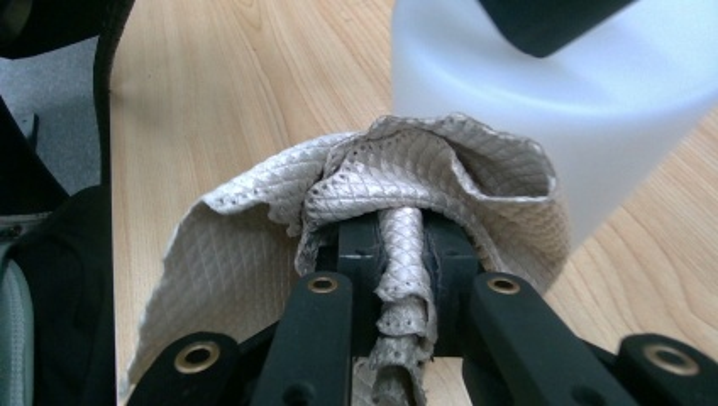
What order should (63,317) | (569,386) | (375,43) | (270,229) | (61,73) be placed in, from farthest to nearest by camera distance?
(61,73) → (375,43) → (63,317) → (270,229) → (569,386)

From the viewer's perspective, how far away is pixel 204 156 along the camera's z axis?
0.782ft

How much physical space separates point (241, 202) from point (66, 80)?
1762 millimetres

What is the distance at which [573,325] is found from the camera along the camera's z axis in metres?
0.162

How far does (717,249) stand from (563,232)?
154 mm

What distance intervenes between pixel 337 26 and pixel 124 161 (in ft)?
0.631

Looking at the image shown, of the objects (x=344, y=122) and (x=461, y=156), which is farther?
(x=344, y=122)

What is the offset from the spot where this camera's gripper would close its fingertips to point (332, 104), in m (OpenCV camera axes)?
(-0.026, -0.074, 0.141)

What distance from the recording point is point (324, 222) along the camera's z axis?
0.090m

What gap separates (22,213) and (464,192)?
42.9 centimetres

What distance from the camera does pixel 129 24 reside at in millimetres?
335

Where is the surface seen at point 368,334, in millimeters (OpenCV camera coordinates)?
(2, 28, 77)

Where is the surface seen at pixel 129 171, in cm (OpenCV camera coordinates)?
(-14.9, -2.0, 23.8)

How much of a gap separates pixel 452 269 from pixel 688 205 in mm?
188

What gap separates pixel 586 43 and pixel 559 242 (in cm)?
4.6

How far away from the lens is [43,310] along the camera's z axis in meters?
0.231

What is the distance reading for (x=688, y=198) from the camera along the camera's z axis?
0.623 feet

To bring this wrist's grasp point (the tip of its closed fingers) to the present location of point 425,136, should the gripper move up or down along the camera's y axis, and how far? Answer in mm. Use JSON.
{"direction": "up", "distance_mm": 21}

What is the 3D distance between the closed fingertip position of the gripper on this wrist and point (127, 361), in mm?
149

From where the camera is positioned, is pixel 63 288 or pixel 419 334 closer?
pixel 419 334

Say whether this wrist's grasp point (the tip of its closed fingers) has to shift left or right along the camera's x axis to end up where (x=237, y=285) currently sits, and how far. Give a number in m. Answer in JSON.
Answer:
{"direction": "left", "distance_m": 0.042}

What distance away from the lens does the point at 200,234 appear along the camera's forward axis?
9.1 cm

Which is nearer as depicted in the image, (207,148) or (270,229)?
(270,229)

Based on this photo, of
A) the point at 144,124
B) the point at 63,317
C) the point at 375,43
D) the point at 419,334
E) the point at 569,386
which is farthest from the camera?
the point at 375,43

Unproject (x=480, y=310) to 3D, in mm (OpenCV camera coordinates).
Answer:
(22, 19, 65)

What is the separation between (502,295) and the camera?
6.7 cm

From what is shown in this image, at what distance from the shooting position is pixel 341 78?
0.878 feet
